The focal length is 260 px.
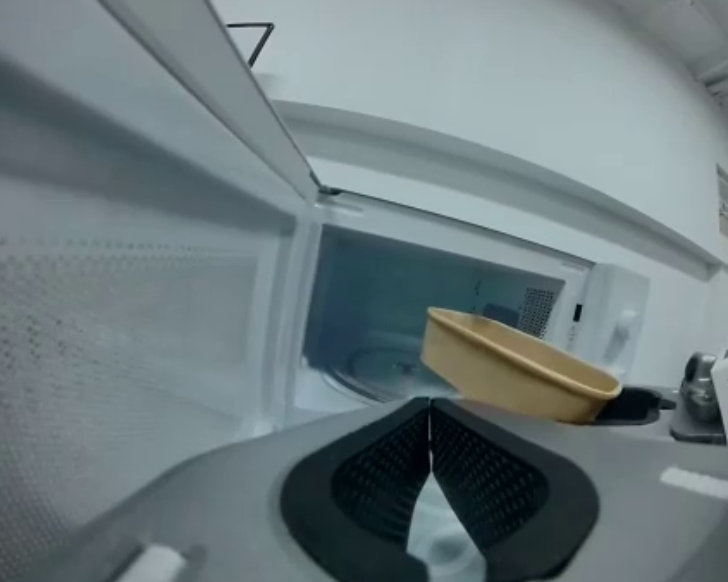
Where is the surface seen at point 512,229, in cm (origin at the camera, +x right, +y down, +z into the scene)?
(64.8, -27.2, 100.2)

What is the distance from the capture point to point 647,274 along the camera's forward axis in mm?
943

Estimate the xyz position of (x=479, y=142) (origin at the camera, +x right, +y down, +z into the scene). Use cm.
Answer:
(42.5, -58.4, 84.1)

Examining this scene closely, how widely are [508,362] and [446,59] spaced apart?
1249mm

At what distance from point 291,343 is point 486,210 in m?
1.04

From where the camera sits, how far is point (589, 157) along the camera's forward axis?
0.80 metres

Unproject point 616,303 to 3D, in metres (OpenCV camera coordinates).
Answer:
(0.303, 0.022, 0.221)

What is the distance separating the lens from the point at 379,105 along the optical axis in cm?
86.4

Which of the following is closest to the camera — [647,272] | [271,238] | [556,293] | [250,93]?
[250,93]

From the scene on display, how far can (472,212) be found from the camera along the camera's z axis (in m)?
1.01

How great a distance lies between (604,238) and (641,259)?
0.34 meters

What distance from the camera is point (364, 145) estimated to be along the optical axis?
3.349 feet

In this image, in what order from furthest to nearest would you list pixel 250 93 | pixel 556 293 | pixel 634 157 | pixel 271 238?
pixel 634 157
pixel 556 293
pixel 271 238
pixel 250 93

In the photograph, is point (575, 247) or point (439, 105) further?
point (575, 247)

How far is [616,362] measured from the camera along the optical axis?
0.23 m

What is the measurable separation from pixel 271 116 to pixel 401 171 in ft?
3.39

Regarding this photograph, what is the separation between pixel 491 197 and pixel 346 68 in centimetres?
82.6

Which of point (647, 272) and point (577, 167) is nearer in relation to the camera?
point (577, 167)

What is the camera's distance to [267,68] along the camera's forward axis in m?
0.88

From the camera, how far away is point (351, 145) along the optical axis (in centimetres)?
102.5

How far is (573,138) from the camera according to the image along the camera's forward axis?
2.612 ft

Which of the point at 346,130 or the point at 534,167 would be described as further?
the point at 346,130

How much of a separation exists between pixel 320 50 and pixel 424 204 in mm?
804
